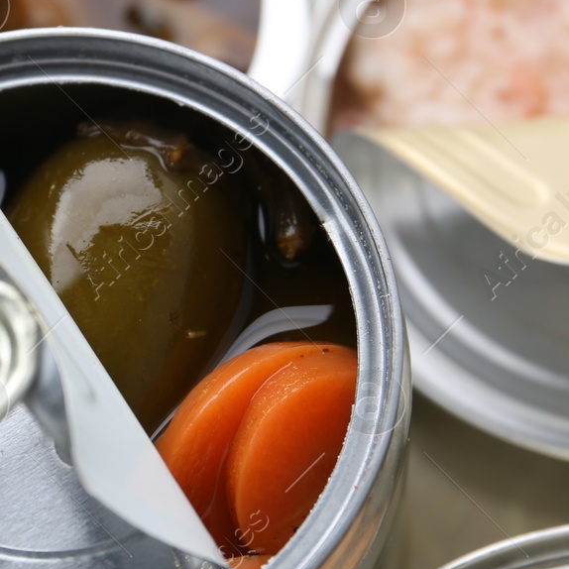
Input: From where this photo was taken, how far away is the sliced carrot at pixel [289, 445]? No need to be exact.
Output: 21 cm
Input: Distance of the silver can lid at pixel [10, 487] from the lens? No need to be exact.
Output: 21 cm
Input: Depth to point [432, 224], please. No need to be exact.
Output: 30 cm
